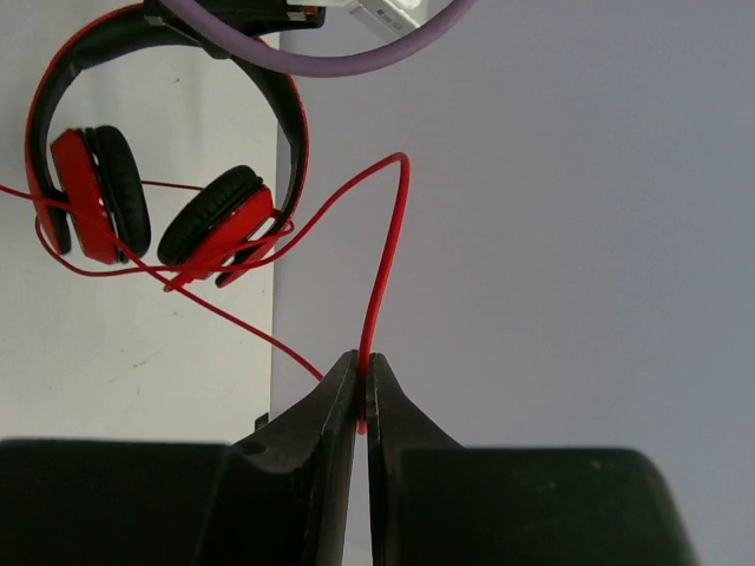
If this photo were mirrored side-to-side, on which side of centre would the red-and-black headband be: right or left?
right
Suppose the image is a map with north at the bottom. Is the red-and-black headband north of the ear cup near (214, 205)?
no
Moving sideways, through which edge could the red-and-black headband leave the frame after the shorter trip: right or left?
left
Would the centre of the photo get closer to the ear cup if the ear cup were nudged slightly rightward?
yes
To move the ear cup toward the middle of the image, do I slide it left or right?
right
